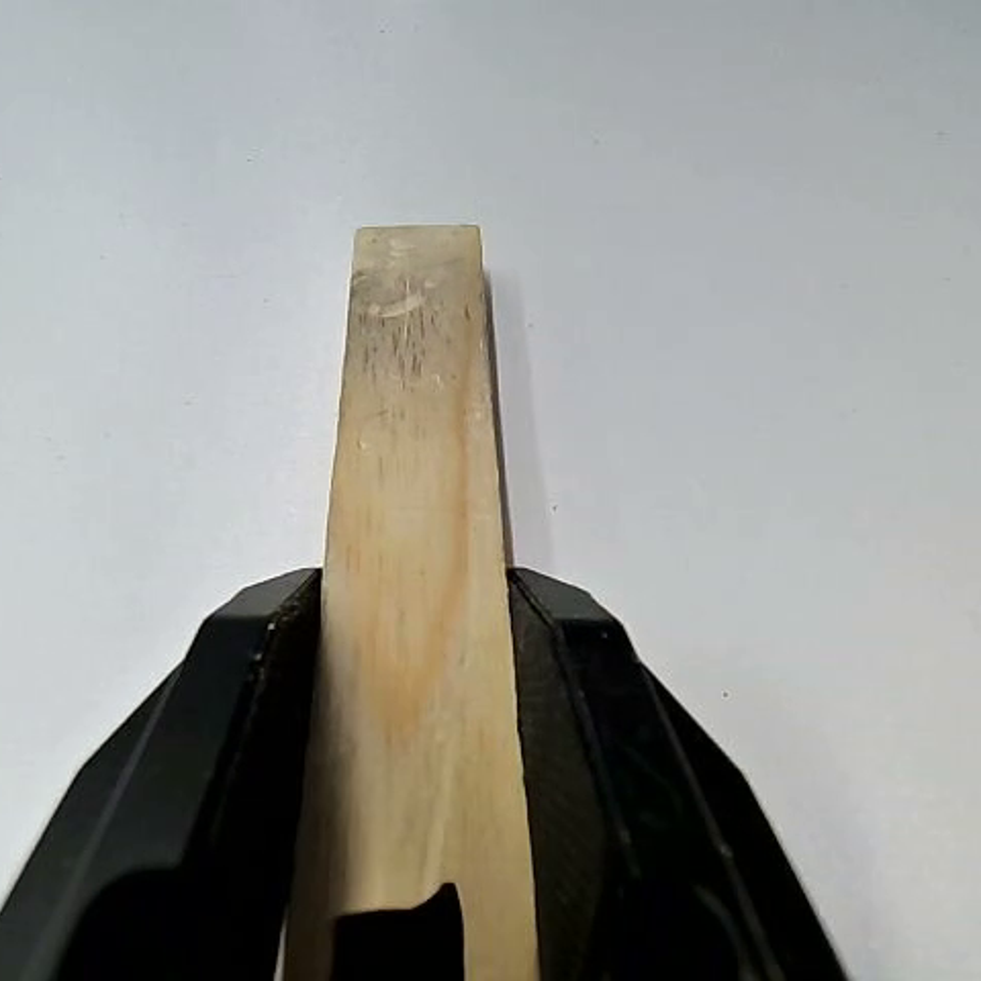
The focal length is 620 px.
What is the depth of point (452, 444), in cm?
10.7
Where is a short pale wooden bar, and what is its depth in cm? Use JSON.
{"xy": [417, 469], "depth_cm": 10.5}
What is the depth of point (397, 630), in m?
0.090
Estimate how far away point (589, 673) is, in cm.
6.9
